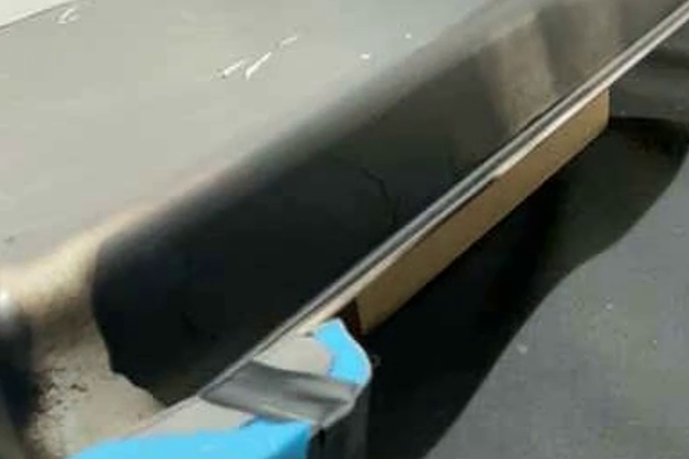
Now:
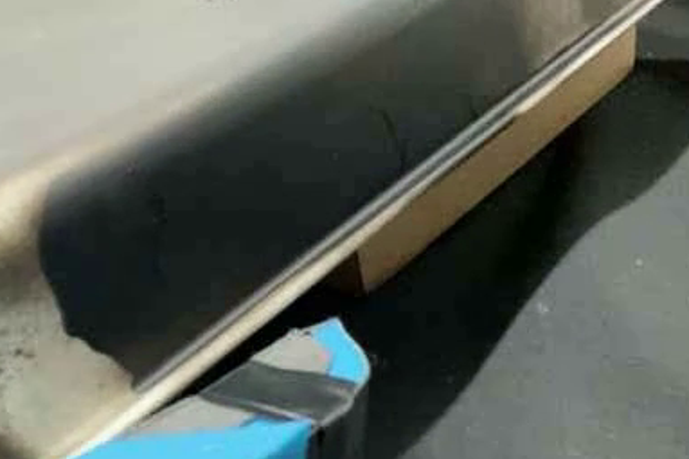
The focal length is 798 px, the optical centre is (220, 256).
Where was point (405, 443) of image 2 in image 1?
out of view
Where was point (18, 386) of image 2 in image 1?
[73, 415]
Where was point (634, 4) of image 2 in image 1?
[601, 74]
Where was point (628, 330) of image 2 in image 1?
[599, 368]
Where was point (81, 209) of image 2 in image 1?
[126, 266]
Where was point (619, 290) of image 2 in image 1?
[592, 332]
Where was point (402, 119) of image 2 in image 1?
[394, 183]
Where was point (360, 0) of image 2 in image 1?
[357, 82]
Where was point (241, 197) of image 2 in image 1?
[257, 253]
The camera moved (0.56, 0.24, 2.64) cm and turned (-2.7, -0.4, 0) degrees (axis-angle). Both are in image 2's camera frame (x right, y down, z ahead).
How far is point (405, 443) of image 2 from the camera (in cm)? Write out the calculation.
In image 1: out of view, so can't triangulate
Estimated depth ≈ 21.7 cm
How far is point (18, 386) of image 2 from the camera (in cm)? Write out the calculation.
In image 1: (73, 415)
Lens distortion: small
With the camera's turn undone = (73, 415) rotated by (2.7, 0.4, 0) degrees = (80, 376)
Disparity in x = 80 − 18 = 62 px
Pixels from centre = 80 − 220 = -140 px
Depth = (focal length × move right − pixels from centre × move ahead) ÷ disparity = (798 × 0.56 − (-140) × 2.64) ÷ 62 = (446.88 − (-369.6)) ÷ 62 = 816.48 ÷ 62 = 13.2 cm
